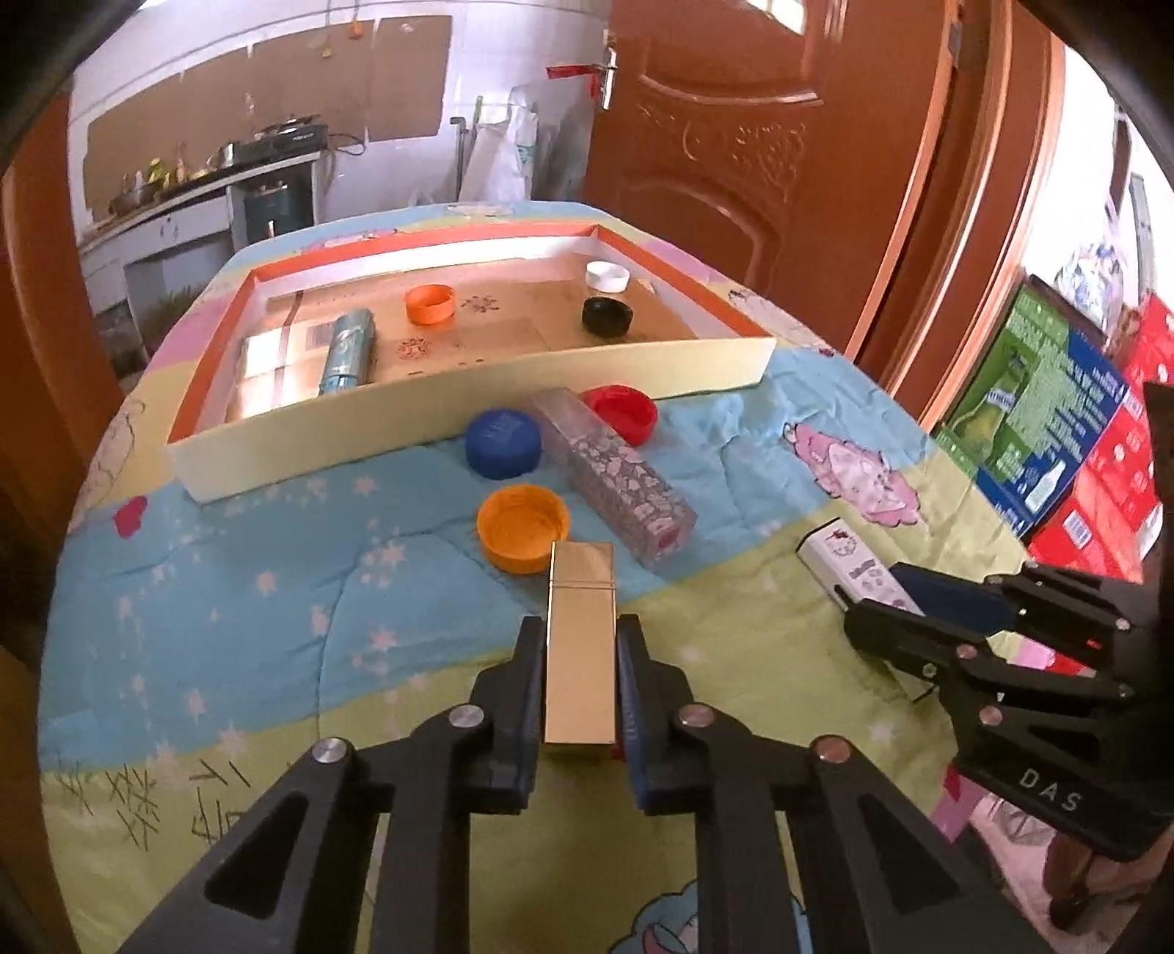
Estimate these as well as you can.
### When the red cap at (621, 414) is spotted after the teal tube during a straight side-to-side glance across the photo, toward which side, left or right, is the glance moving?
right

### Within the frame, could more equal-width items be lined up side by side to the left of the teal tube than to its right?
no

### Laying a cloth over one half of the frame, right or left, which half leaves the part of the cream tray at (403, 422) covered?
left

